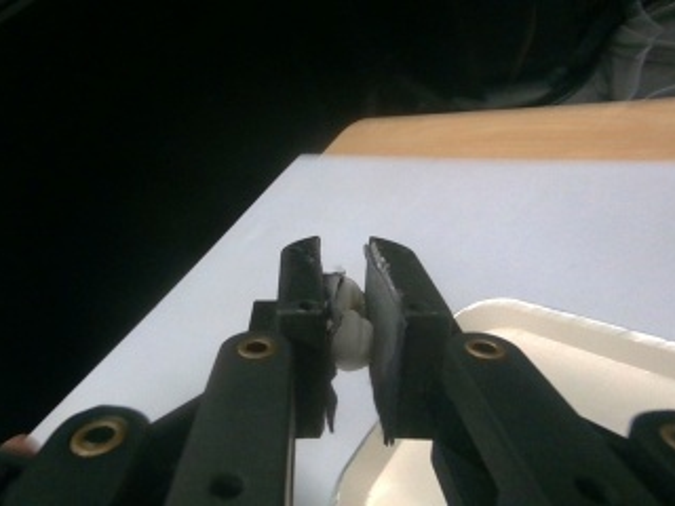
Q1. What's nearer the camera in this picture, point <98, 296> or point <387, 218>?
A1. Point <387, 218>

Q2. Tell me if point <256, 157> is farther away than point <469, 129>. True or false?
A2. True

Q3. What's the camera's distance to point <176, 106> (centimetres)?
A3. 104.1 cm

Q4. Given point <211, 81> and point <363, 72>, return the one farther from the camera.
A4. Point <363, 72>

Q5. How far are point <469, 129> and point <363, 72> from each other (centimetres)?
A5. 107.7 cm

